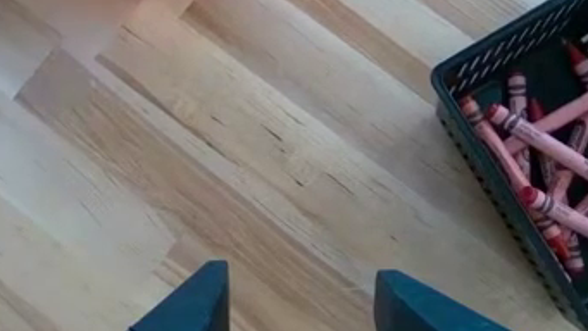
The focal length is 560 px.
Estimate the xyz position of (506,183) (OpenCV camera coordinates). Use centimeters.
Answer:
(9.5, 0.8, 25.6)

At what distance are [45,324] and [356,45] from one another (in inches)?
8.73

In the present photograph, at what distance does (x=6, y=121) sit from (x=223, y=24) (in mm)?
129

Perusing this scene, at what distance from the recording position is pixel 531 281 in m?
0.297

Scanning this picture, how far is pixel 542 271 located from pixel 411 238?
0.212 ft

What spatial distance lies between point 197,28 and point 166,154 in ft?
0.235

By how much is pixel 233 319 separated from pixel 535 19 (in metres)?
0.204

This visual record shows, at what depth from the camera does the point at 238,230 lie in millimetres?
292

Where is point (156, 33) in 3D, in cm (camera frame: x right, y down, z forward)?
(-7.6, -7.2, 30.6)

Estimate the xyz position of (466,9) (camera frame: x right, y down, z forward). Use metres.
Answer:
(0.095, -0.086, 0.318)

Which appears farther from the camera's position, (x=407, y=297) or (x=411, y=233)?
(x=411, y=233)

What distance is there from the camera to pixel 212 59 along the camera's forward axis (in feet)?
1.003

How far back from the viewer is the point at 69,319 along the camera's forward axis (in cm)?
28.0

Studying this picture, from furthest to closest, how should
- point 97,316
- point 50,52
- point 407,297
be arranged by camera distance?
point 50,52, point 97,316, point 407,297

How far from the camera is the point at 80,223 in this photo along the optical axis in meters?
0.288

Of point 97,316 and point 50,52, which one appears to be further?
point 50,52

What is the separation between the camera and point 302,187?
29.8cm

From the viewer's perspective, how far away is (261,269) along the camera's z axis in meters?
0.290

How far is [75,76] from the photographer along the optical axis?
30.0 centimetres

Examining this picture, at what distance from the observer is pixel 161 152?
0.972ft

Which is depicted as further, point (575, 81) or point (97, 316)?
point (575, 81)

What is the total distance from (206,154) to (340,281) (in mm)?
98

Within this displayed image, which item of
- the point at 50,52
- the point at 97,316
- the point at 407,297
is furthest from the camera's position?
the point at 50,52
